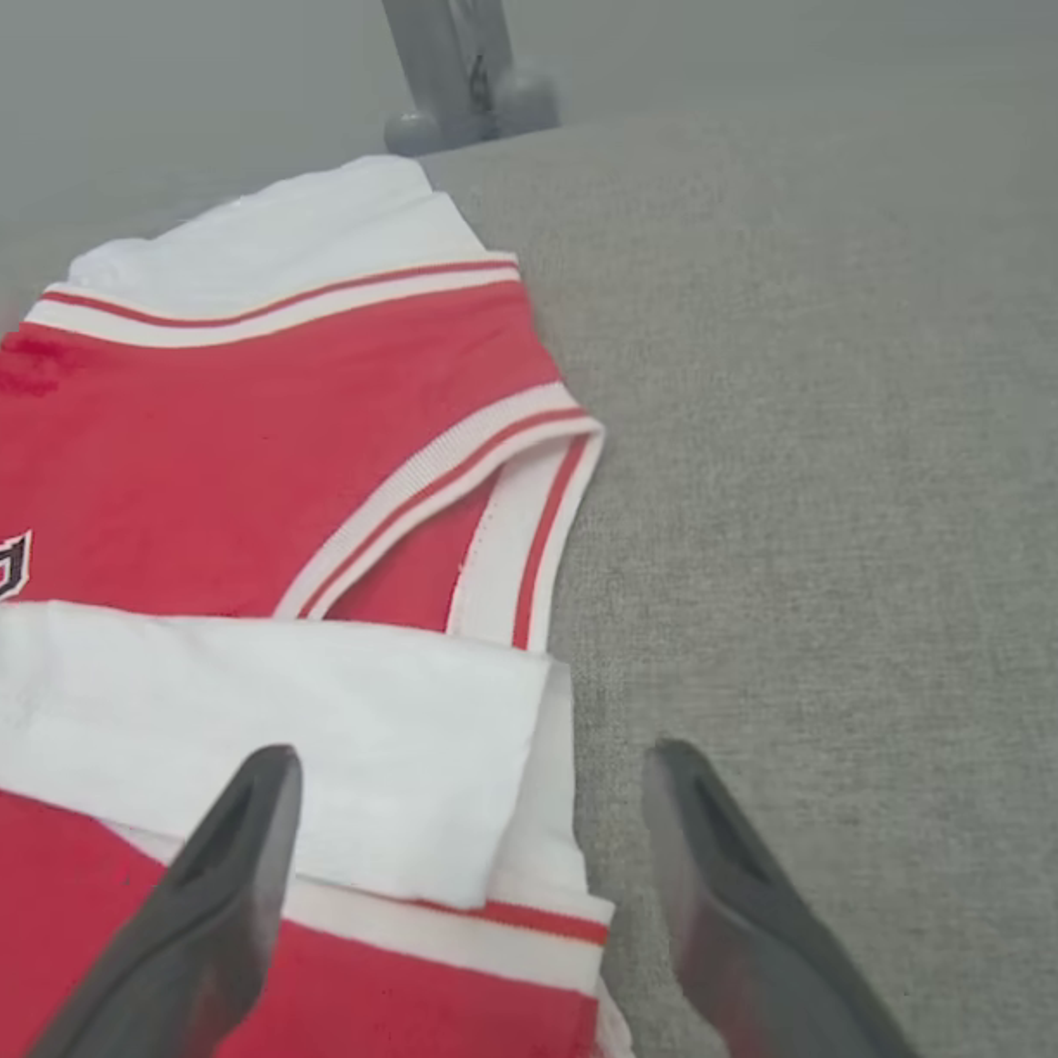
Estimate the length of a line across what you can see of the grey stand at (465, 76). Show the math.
Real size: about 9.0 cm
Edges: (404, 77), (541, 76)
Apparent size = sqrt((541 - 404)^2 + (77 - 76)^2) = 137 px
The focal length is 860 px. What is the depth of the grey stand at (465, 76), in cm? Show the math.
Distance from the camera = focal length * real size / apparent size = 860 * 9.0 / 137 = 56.5 cm
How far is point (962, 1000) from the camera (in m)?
0.137
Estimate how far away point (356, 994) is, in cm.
14.9
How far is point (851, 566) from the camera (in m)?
0.179
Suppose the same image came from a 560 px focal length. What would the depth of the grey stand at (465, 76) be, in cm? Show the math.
Distance from the camera = focal length * real size / apparent size = 560 * 9.0 / 137 = 36.8 cm
